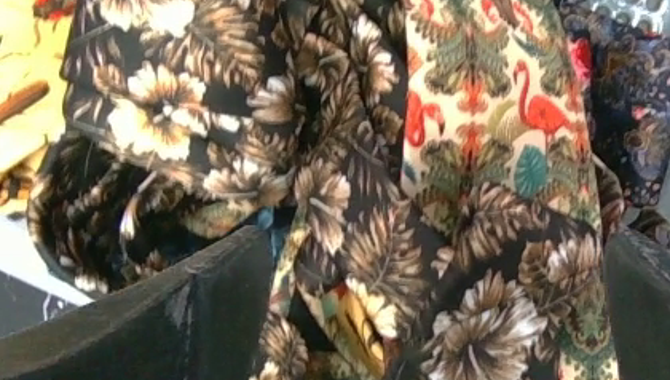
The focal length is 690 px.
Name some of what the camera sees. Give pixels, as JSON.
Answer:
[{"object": "brown floral tie", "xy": [192, 11]}, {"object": "flamingo-print tie", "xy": [496, 91]}]

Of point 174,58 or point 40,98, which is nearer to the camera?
point 174,58

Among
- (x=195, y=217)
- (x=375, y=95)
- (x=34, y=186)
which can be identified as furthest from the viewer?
(x=195, y=217)

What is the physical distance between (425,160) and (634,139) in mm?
108

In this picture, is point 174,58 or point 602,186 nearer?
point 174,58

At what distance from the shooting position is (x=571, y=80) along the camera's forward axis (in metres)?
0.198

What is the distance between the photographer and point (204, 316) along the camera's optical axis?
119mm

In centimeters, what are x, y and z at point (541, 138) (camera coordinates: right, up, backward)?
(5.9, 1.5, -19.0)

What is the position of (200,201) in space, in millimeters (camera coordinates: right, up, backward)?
(-46, -4, -256)

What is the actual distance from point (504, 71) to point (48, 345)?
132 mm

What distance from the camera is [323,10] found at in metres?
0.206

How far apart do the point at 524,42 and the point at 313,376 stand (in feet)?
0.387

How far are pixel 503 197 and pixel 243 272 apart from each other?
0.246ft

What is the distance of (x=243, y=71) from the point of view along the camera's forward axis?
197mm

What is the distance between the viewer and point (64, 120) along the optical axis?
21.6 centimetres

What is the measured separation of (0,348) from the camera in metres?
0.093

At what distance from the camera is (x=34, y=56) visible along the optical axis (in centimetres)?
23.9

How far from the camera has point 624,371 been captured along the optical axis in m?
0.124
